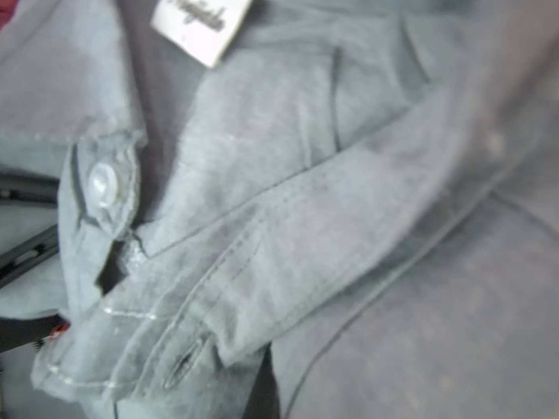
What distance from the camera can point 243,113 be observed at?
0.083 m

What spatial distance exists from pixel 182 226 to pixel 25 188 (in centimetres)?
6.0

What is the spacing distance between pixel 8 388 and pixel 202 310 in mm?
624

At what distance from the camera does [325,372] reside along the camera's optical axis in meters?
0.078

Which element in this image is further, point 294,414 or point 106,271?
point 106,271

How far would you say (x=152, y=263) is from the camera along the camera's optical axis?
0.098m

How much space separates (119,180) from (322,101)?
0.074 m

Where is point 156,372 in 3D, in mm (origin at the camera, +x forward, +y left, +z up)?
(108, 46, -58)

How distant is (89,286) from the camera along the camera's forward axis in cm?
11.1

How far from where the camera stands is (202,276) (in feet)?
0.323

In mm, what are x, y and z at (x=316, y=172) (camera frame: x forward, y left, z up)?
(77, -11, 10)

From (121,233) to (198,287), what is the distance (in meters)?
0.033

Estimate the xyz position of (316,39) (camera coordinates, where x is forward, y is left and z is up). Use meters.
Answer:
(0.076, -0.011, 0.046)

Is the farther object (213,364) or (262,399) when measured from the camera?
(213,364)

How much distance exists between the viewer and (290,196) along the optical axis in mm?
81

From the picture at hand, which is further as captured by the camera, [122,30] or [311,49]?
[122,30]

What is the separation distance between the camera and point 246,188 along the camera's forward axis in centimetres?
8.6

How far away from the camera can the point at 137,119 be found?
9.3cm

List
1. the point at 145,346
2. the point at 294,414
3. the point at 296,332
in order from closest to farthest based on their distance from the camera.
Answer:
the point at 294,414 < the point at 296,332 < the point at 145,346

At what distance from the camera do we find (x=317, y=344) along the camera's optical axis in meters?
0.084

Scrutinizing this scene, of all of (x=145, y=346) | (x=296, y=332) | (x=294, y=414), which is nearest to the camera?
(x=294, y=414)

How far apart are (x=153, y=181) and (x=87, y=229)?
31 mm
